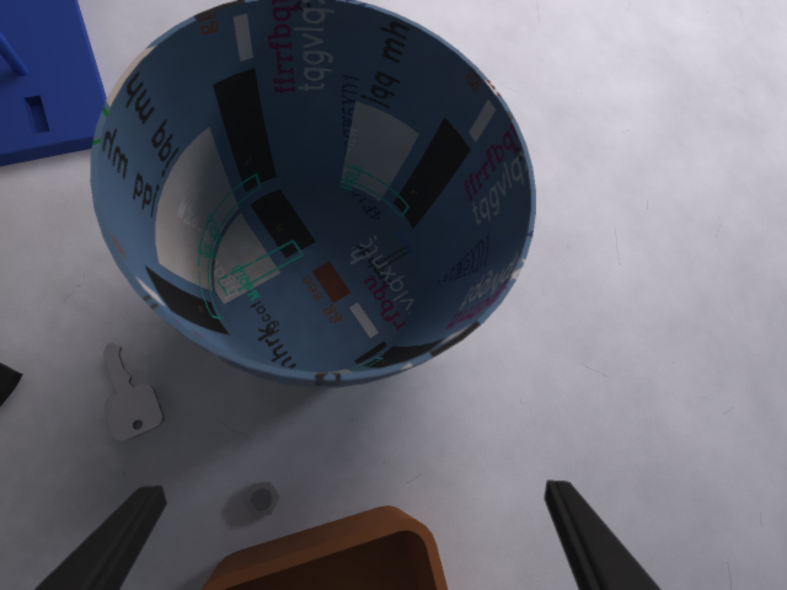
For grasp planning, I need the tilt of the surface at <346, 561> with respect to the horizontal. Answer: 0°
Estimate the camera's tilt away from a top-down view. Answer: 21°
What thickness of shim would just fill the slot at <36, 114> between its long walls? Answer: 0.7 centimetres
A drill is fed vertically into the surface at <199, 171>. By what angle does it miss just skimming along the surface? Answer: 11°
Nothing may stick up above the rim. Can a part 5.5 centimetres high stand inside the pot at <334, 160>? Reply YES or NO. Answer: YES
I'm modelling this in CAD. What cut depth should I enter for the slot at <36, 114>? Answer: 0.6 centimetres
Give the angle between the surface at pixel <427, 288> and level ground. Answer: 75°
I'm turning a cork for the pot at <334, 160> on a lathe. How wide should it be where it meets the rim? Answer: 12.8 centimetres
